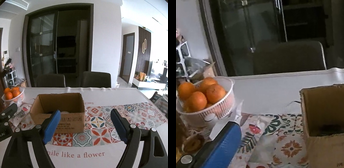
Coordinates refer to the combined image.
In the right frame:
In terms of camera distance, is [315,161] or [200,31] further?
[200,31]

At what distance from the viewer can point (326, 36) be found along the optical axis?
5.510 ft

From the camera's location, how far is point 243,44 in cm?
185.3

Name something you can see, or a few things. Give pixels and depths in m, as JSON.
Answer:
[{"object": "floral packet", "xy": [255, 130], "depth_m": 0.465}]

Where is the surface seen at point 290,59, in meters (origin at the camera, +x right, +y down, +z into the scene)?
(0.148, -0.120, 0.830)

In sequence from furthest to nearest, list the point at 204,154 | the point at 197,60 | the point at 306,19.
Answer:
the point at 197,60 > the point at 306,19 > the point at 204,154

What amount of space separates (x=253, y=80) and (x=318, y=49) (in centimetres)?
34.3

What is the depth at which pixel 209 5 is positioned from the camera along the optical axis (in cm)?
167.5

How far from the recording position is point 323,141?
0.255m

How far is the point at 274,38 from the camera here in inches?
67.18

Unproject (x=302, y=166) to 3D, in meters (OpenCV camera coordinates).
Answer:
(0.088, 0.198, 0.371)

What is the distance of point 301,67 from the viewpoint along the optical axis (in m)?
0.813

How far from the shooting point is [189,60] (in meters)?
1.875

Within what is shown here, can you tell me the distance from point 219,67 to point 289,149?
64.84 inches

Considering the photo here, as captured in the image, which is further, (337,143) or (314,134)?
(314,134)

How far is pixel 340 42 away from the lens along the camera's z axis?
162.2 centimetres

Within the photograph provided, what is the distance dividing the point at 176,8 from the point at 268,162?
1972 millimetres

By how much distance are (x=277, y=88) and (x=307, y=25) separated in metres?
1.263
